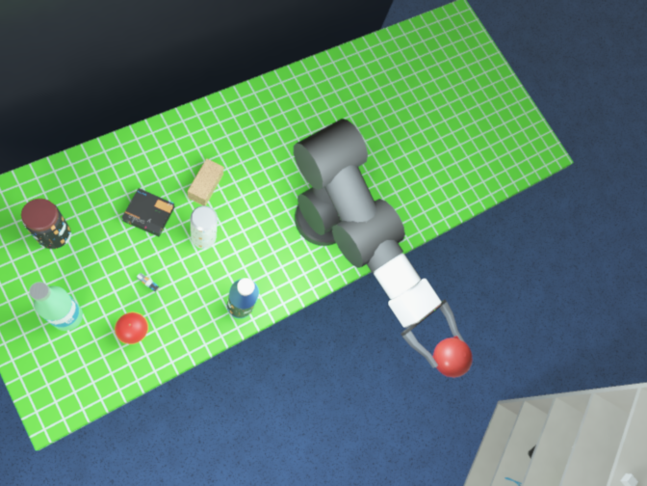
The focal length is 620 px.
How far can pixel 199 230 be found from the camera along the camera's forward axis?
124.2 cm

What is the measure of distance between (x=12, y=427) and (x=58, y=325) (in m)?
0.837

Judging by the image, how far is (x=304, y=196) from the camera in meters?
1.282

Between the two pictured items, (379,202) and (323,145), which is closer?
(323,145)

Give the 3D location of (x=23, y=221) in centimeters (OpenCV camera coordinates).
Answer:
(-56.4, -4.1, 117.9)

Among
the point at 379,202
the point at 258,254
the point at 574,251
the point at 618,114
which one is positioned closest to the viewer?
the point at 379,202

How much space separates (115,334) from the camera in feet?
4.178

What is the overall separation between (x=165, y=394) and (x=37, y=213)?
914 millimetres

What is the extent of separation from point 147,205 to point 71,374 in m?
0.374

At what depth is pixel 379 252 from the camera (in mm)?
1196

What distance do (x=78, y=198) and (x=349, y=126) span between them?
61.5cm

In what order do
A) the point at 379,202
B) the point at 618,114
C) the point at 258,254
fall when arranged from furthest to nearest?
the point at 618,114, the point at 258,254, the point at 379,202

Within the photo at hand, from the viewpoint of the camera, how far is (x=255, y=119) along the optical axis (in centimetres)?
147.6

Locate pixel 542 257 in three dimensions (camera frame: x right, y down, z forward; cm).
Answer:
(83.6, 5.6, 232.2)

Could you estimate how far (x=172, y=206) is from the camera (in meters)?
1.347

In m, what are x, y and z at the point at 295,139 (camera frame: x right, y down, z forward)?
(-0.068, -0.249, 1.480)

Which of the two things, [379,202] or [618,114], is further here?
[618,114]

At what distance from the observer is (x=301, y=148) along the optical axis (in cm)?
115.8

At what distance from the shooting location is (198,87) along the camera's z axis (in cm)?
190.3

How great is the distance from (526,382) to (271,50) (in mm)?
1423

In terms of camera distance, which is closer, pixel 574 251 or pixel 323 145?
pixel 323 145

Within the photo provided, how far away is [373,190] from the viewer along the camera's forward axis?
147.8 centimetres

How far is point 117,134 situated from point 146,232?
0.242 metres
